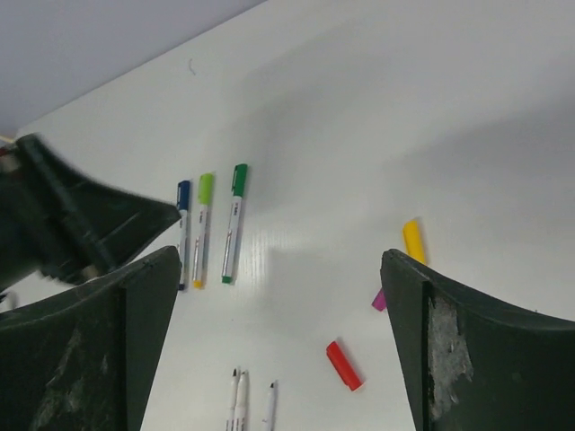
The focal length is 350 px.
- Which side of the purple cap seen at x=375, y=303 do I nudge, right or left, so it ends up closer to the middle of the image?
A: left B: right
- B: right
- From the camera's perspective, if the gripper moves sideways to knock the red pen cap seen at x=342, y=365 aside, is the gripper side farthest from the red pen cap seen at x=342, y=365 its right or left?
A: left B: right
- A: left
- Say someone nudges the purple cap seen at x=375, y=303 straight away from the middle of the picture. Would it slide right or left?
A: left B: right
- B: right
